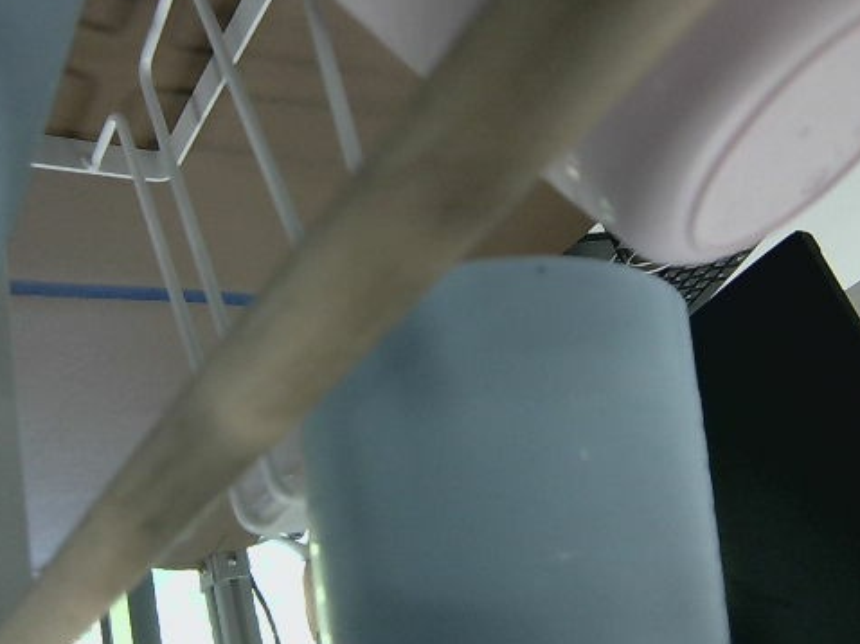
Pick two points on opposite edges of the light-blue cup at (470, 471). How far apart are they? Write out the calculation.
Real span ≈ 6.1 cm
Edge pixels: (309, 485), (706, 453)
Span in the image = √((706 - 309)² + (485 - 453)²) = 398 px
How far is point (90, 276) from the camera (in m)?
0.351
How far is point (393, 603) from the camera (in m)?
0.111
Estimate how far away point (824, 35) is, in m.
0.101
